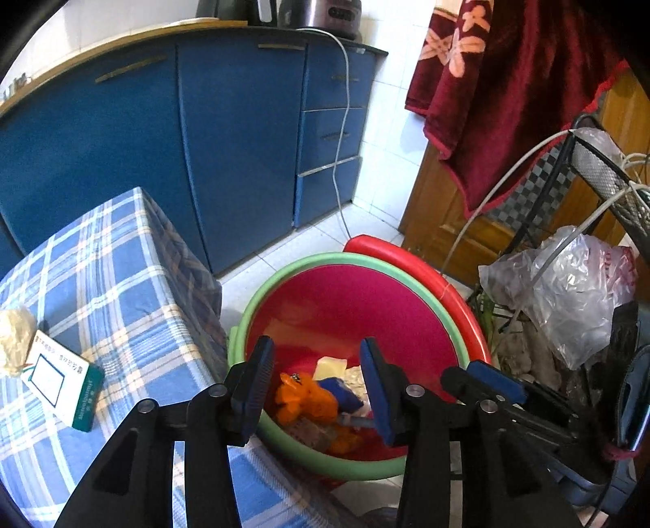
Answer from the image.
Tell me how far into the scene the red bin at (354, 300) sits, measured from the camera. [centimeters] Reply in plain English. The range from the camera to the red bin at (354, 300) is 34.2 centimeters.
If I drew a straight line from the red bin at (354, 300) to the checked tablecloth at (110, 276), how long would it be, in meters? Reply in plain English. The checked tablecloth at (110, 276) lies at a distance from the red bin at (354, 300) of about 0.295 meters.
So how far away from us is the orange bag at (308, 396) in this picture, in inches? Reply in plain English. Measured from the camera, the orange bag at (308, 396) is 13.0 inches away.
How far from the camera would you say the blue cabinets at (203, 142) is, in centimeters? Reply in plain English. Looking through the camera, the blue cabinets at (203, 142) is about 48.8 centimeters away.
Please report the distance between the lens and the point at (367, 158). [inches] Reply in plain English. In this image, the depth of the point at (367, 158) is roughly 40.5 inches.
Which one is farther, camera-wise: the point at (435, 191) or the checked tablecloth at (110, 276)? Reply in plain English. In terms of distance to the camera, between the point at (435, 191) and the checked tablecloth at (110, 276) the larger belongs to the point at (435, 191).
